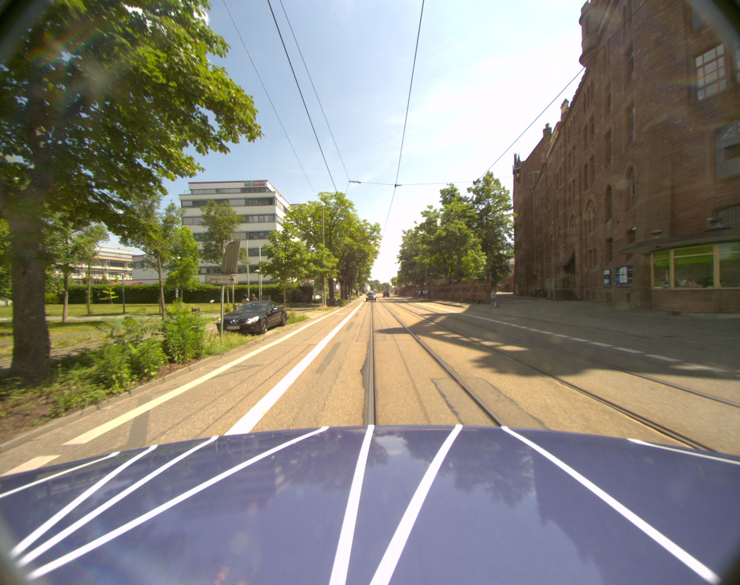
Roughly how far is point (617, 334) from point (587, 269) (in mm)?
18386

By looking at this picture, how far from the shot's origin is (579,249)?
24.4m

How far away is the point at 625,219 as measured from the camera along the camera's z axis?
16421 millimetres

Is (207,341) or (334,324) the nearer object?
(207,341)

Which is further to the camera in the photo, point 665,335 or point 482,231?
point 482,231

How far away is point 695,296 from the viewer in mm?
10118

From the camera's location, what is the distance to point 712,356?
6.11 metres

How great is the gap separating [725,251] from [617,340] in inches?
247

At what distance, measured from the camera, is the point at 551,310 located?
1826 cm

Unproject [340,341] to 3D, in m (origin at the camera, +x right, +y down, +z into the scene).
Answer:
(-1.08, 1.61, 9.05)

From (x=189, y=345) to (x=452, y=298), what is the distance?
111ft

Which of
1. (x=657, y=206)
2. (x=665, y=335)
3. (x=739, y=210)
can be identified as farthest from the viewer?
(x=657, y=206)

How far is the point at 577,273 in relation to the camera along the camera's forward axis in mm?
25300

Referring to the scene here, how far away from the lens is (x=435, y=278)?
57704 millimetres

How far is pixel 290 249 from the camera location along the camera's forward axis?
596 inches

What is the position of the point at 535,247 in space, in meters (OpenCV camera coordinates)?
(30.04, -8.68, 47.55)

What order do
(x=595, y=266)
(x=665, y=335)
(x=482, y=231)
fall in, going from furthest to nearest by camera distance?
(x=482, y=231), (x=595, y=266), (x=665, y=335)

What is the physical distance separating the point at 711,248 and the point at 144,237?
17977 millimetres

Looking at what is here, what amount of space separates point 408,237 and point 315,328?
68638mm

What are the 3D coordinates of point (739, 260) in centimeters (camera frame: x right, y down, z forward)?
(1337, -126, 944)

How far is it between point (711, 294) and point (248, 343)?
17187mm

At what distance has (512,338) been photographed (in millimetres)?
8804

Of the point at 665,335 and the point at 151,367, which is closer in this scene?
the point at 151,367
